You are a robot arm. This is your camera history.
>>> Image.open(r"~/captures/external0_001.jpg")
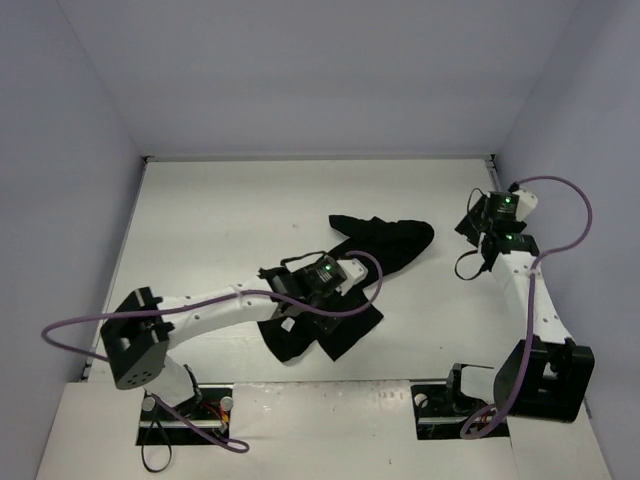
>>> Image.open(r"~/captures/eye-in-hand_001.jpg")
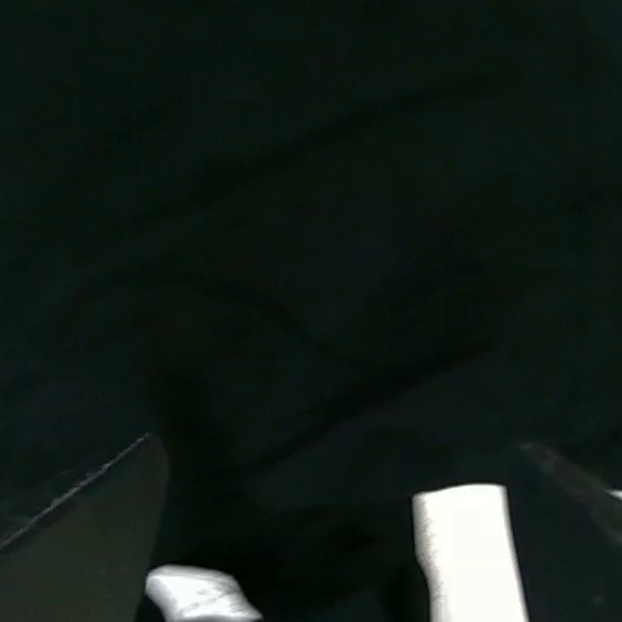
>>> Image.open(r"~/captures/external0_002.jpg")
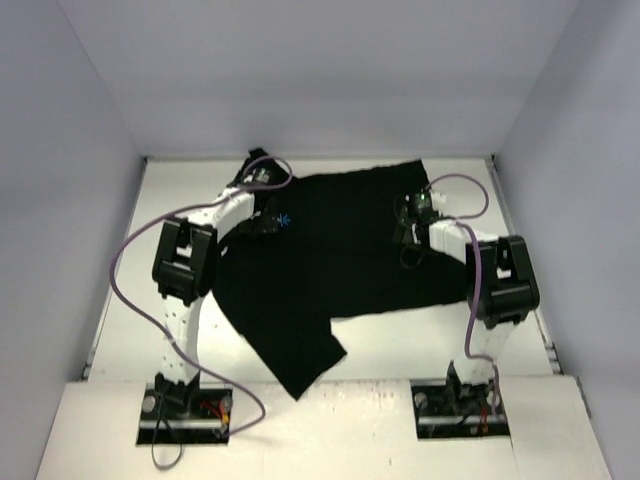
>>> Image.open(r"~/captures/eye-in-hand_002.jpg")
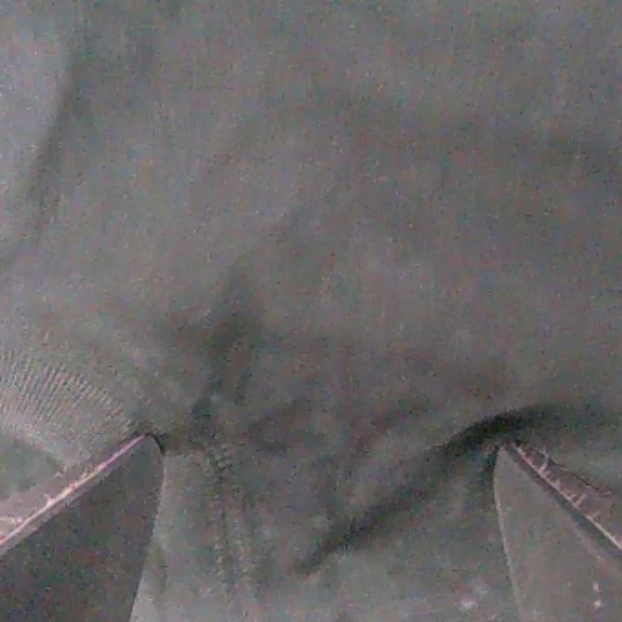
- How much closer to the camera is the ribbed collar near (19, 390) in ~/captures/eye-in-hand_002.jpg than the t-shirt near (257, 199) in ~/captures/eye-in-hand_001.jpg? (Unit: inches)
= 2.3
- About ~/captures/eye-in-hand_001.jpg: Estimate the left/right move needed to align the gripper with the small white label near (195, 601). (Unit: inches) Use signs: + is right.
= -2.0
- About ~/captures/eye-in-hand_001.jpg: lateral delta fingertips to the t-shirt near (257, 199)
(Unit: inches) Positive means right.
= -1.0
